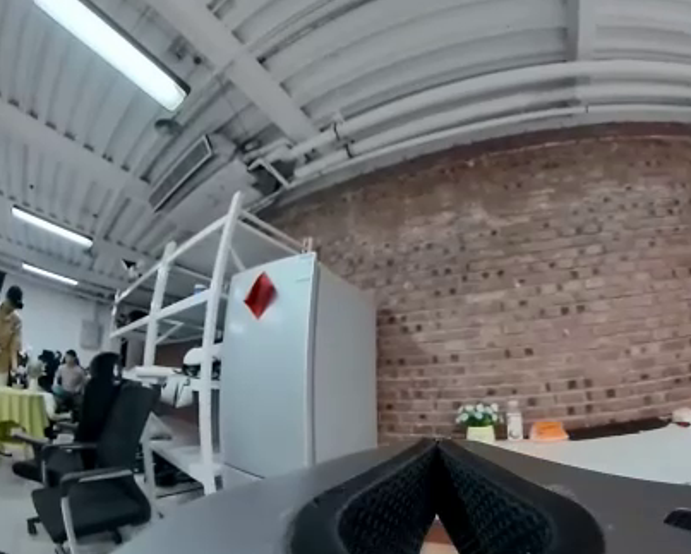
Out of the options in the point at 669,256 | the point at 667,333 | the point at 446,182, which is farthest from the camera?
the point at 446,182

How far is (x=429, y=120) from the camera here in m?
1.443

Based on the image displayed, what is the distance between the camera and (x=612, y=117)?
0.976 meters

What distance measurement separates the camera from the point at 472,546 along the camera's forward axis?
0.055 m

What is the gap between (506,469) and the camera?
0.203 feet

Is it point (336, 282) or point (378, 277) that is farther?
point (378, 277)

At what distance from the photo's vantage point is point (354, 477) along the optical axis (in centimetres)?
7.5

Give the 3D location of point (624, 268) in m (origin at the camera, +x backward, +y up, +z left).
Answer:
(-0.772, 0.091, -1.281)

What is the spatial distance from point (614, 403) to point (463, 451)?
4.217ft

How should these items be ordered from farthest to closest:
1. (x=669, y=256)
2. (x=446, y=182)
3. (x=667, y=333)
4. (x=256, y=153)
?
(x=256, y=153), (x=446, y=182), (x=669, y=256), (x=667, y=333)

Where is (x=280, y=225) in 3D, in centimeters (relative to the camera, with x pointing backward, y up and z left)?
(-234.9, 44.4, 56.9)

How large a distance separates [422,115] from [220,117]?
5.222 ft

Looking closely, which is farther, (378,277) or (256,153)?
(256,153)

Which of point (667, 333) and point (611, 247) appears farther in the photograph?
point (611, 247)

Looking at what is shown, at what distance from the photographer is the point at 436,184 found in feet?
5.134

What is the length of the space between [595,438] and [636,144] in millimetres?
1724

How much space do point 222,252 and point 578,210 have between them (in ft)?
6.093

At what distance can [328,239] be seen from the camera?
1.931 meters

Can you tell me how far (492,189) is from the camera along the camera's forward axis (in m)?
1.328

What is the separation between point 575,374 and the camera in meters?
0.782

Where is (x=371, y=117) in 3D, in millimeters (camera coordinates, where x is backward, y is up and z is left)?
(-1493, 965, -106)

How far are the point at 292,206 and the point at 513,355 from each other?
208.1 cm

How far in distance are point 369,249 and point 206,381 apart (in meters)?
1.151
